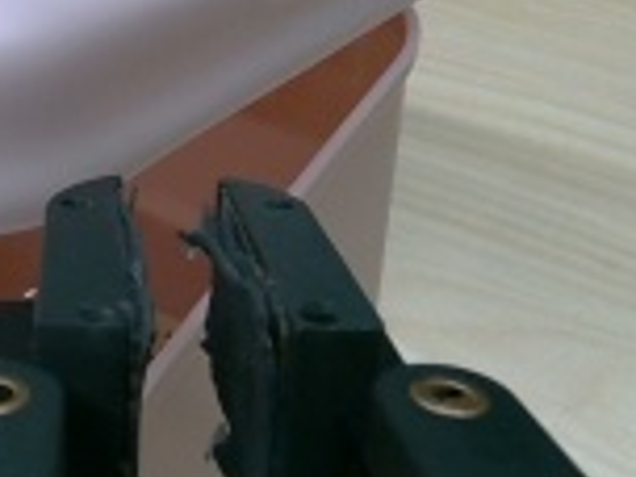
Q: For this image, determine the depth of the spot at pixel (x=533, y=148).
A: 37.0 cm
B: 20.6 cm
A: A
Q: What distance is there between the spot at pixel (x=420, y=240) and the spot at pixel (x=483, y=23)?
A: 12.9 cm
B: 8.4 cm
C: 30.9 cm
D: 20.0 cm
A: A
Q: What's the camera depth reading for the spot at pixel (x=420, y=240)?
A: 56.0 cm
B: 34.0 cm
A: B
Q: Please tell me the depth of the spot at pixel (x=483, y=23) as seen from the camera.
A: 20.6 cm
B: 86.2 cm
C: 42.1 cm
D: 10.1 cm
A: C
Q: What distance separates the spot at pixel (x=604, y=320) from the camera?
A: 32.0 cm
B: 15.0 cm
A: A
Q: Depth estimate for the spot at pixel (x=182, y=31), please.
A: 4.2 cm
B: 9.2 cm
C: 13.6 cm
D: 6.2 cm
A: C
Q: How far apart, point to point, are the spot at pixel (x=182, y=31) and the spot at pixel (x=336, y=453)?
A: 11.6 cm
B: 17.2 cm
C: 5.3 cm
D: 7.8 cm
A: D
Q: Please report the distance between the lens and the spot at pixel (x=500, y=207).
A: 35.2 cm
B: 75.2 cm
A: A
